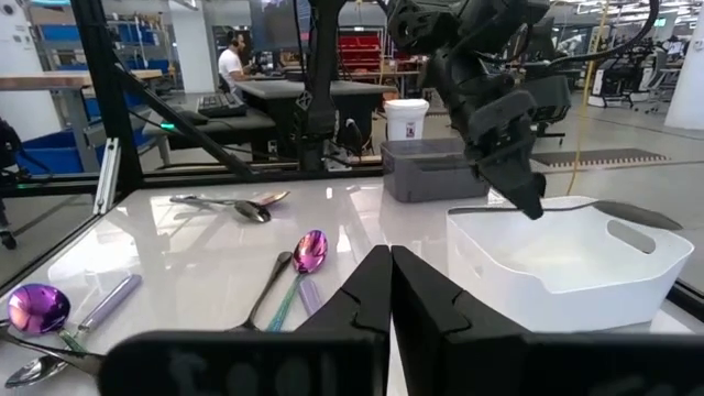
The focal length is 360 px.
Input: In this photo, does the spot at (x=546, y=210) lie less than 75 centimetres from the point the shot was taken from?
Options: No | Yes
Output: Yes
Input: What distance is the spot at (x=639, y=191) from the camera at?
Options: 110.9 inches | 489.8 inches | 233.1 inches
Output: 110.9 inches
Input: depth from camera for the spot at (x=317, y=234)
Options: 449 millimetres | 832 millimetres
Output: 449 millimetres
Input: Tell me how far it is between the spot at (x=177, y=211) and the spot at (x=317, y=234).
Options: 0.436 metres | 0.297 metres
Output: 0.297 metres
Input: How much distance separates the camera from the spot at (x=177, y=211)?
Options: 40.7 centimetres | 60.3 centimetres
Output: 60.3 centimetres
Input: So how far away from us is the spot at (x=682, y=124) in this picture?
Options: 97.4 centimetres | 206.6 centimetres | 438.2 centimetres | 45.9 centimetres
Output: 438.2 centimetres
